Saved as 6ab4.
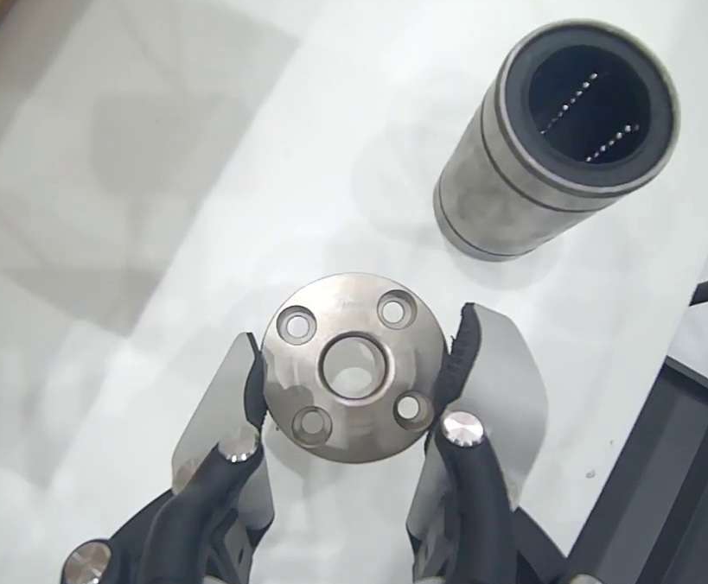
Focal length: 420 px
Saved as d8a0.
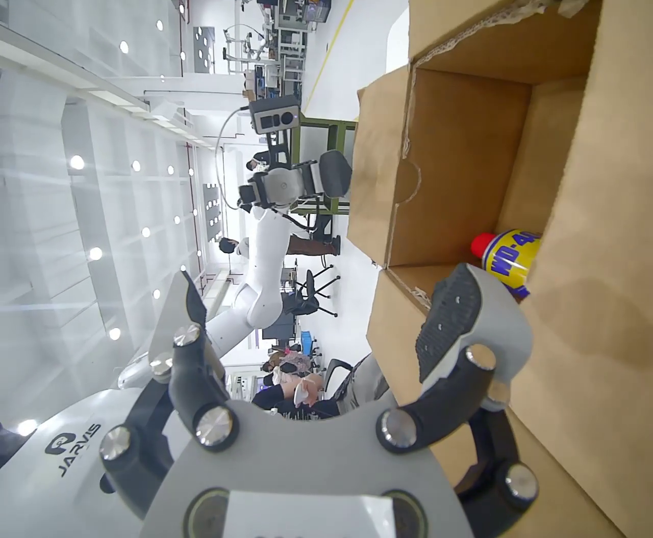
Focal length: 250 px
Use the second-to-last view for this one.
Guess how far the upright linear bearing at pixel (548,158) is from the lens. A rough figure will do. 11 centimeters.
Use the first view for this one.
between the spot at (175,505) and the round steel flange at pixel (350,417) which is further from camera The round steel flange at pixel (350,417) is further away.
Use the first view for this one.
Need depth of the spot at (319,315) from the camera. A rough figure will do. Roughly 11 centimeters.
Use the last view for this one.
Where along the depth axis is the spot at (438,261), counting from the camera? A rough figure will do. Its depth is about 32 centimeters.
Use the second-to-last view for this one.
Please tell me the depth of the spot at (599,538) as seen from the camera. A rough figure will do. Close to 65 centimeters.
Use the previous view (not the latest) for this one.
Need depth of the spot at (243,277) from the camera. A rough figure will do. It's 17 centimeters away.
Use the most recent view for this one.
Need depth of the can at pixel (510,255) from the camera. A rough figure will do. It's roughly 23 centimeters from the lens.
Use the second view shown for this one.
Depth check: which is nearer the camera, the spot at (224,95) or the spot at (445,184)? Looks like the spot at (445,184).
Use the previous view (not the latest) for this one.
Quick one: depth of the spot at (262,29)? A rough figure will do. About 19 centimeters from the camera.
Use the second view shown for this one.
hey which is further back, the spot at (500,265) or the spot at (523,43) The spot at (500,265), it's more distant.
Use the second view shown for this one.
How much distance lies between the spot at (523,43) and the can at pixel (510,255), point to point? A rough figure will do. Close to 18 centimeters.
